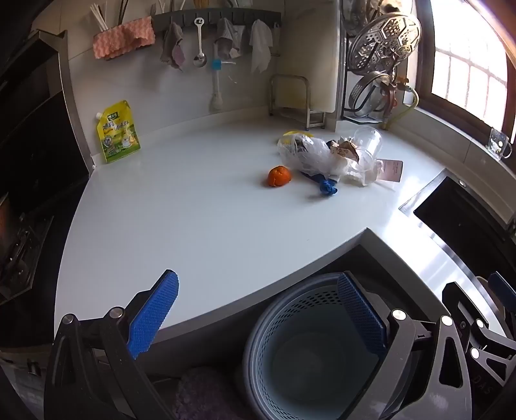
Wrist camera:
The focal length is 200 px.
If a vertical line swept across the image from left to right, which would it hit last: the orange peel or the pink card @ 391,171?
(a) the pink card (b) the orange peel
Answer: a
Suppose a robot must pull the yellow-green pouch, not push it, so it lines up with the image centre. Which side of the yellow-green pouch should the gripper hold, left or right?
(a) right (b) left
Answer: a
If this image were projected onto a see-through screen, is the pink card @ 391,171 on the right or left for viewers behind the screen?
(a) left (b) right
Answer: a
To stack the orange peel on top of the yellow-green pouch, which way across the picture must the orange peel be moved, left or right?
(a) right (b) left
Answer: b
